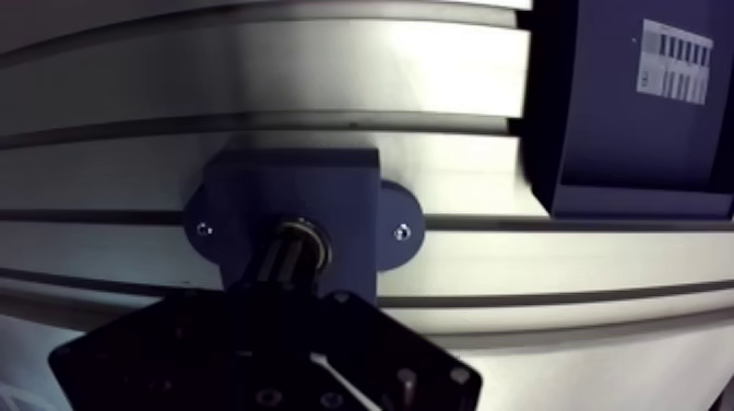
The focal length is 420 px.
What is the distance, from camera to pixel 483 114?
0.178m

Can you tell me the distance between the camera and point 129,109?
178mm

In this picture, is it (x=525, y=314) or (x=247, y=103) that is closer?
(x=247, y=103)

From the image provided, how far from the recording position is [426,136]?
0.605 feet

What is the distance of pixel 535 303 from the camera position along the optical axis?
23.0 cm

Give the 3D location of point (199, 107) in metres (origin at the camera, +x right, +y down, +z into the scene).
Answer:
(-0.075, -0.050, 0.179)

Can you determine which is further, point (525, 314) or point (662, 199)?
point (525, 314)

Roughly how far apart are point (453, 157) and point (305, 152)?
0.067 meters

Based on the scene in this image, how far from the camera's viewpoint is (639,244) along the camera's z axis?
0.208 metres

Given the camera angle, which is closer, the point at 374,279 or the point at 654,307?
the point at 374,279

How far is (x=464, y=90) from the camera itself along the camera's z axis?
174mm

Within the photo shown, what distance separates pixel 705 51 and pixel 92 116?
0.319 meters

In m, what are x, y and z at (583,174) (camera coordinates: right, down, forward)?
(0.108, -0.021, 0.183)

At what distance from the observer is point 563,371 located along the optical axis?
237mm

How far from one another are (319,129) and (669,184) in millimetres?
188

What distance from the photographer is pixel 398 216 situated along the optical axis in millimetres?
193

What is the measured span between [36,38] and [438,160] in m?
0.222

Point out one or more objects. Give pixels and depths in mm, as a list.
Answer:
- dark blue tray (628,108): 167 mm
